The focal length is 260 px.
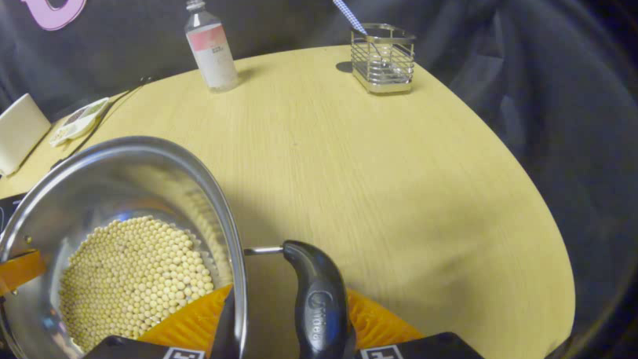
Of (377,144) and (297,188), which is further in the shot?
(377,144)

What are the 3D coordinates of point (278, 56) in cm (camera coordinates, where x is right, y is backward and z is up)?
(-7.8, -49.6, 30.8)

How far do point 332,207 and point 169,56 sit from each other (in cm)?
56.2

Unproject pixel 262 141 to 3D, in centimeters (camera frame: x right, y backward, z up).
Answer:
(-6.7, -29.4, 5.3)

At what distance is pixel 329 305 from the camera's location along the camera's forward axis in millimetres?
92

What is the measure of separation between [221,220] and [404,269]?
0.146 metres

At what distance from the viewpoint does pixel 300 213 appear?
22.3 cm

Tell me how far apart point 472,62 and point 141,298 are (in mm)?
888

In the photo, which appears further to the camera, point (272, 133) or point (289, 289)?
point (272, 133)

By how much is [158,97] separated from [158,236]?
391mm

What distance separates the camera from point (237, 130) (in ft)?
1.024

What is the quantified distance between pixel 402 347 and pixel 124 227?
242 mm

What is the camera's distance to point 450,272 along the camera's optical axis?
176 mm

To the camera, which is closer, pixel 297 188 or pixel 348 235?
pixel 348 235

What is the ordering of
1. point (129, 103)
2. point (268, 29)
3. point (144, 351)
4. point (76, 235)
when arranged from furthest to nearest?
point (268, 29) → point (129, 103) → point (76, 235) → point (144, 351)

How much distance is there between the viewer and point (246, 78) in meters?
0.424

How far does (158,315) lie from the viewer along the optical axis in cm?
13.5

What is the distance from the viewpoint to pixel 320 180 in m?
0.249

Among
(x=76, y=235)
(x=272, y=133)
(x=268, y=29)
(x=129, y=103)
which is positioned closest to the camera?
(x=76, y=235)

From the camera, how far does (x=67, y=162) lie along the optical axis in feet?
0.477

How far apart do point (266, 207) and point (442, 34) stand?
2.160 feet

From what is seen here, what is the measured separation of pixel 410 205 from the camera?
225 mm

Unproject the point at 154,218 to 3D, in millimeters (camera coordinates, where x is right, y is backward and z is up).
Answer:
(-145, -190, -40)
